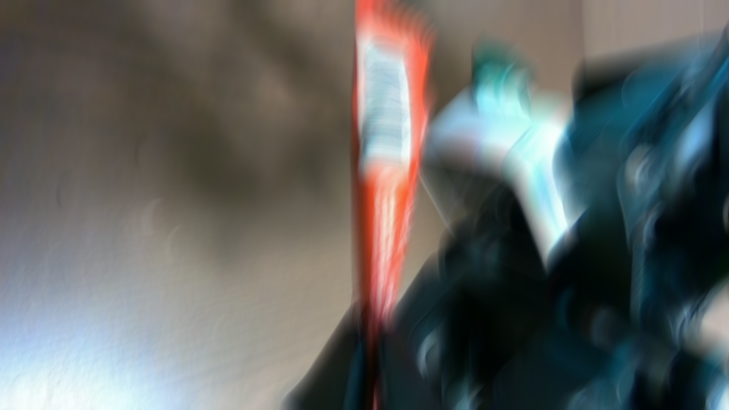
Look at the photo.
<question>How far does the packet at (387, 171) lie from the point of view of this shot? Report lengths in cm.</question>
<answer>8 centimeters or so.</answer>
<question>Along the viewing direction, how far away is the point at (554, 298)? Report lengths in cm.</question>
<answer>The depth is 12 centimeters.</answer>
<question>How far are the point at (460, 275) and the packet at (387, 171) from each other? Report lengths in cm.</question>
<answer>Just about 8 centimeters.</answer>
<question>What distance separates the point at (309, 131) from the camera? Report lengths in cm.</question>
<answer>Depth: 27 centimeters.</answer>
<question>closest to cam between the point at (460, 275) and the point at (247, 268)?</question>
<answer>It looks like the point at (460, 275) is nearer.</answer>
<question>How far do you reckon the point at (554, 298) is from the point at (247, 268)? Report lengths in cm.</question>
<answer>Looks like 18 centimeters.</answer>
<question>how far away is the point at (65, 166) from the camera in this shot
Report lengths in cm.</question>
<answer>17 centimeters from the camera.</answer>
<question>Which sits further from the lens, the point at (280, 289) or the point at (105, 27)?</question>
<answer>The point at (280, 289) is the more distant one.</answer>
